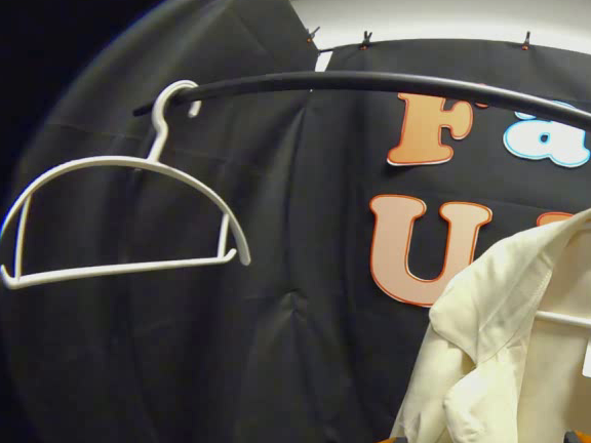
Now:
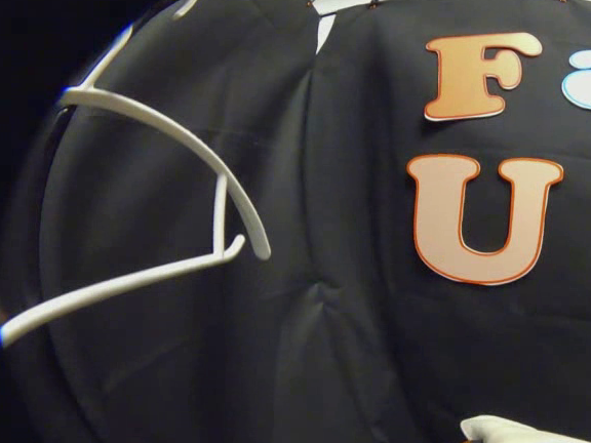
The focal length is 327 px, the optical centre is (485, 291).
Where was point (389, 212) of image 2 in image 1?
[354, 239]
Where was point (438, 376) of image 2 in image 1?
[381, 381]
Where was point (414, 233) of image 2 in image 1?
[370, 259]
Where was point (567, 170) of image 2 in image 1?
[496, 213]
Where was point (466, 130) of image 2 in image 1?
[420, 174]
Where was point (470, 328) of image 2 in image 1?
[409, 341]
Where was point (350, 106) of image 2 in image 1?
[332, 145]
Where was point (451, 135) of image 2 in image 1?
[408, 178]
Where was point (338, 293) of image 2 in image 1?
[306, 303]
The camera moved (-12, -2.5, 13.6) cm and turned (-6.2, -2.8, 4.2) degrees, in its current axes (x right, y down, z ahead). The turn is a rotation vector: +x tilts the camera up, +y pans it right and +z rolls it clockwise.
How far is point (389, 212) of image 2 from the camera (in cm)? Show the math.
Same point in image 1: (354, 239)
Lens distortion: too large to triangulate
Estimated depth ≈ 71.6 cm
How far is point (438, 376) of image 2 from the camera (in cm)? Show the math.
Same point in image 1: (381, 381)
Lens distortion: too large to triangulate
Estimated depth ≈ 79.0 cm
